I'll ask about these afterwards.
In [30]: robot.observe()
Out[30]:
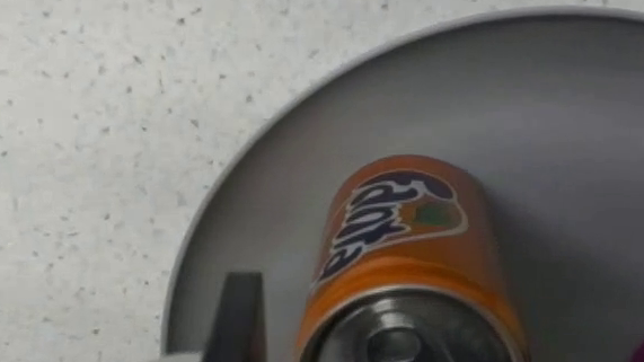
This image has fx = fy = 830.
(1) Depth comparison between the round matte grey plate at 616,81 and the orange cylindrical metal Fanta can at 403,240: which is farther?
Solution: For the round matte grey plate at 616,81 versus the orange cylindrical metal Fanta can at 403,240, the deeper object is the round matte grey plate.
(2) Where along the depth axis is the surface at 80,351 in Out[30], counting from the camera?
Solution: The surface at 80,351 in Out[30] is at a depth of 12.4 inches.
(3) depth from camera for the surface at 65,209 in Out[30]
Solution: The distance between the camera and the surface at 65,209 in Out[30] comes out to 11.7 inches.
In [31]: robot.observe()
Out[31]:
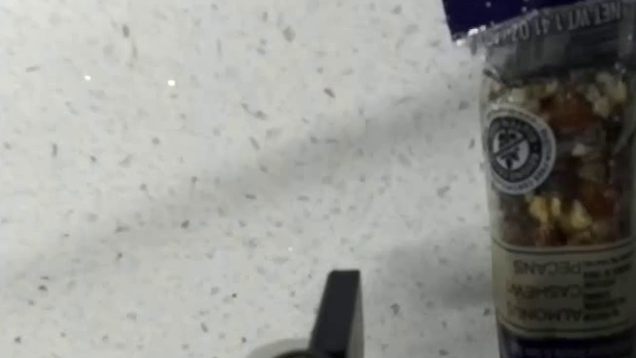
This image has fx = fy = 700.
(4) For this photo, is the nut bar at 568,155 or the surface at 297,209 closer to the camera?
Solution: In this photo, of the nut bar at 568,155 and the surface at 297,209, the one closer to the camera is the nut bar at 568,155.
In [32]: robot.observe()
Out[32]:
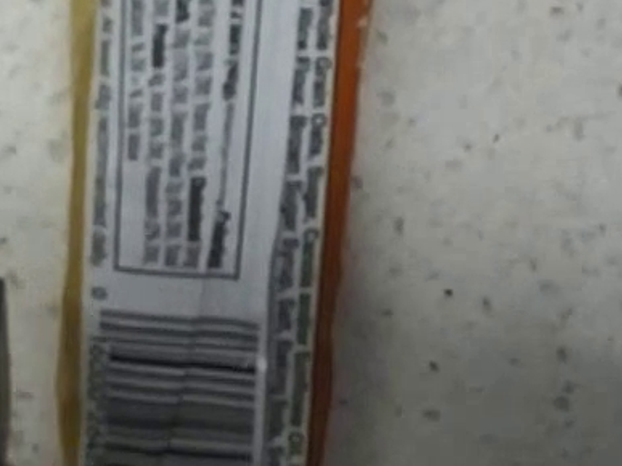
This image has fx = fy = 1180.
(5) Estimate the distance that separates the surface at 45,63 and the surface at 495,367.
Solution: From the surface at 45,63 to the surface at 495,367 it is 3.5 inches.
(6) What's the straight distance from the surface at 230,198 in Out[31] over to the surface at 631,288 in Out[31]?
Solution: Taking depth into account, the surface at 230,198 in Out[31] and the surface at 631,288 in Out[31] are 4.1 inches apart.
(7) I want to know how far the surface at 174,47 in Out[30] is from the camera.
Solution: The surface at 174,47 in Out[30] appears at a camera distance of 10.9 inches.
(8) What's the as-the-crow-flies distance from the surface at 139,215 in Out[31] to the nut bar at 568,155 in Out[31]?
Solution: A straight line from the surface at 139,215 in Out[31] to the nut bar at 568,155 in Out[31] would be 4.5 inches long.
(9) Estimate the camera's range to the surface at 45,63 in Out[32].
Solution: Judging by eye, the surface at 45,63 in Out[32] is 7.1 inches from the camera.
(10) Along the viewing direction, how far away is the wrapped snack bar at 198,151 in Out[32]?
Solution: The wrapped snack bar at 198,151 in Out[32] has a depth from the camera of 6.7 inches.
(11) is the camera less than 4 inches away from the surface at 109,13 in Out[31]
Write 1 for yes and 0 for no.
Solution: 0
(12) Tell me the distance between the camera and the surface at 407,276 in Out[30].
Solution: In camera coordinates, the surface at 407,276 in Out[30] has a depth of 7.5 inches.
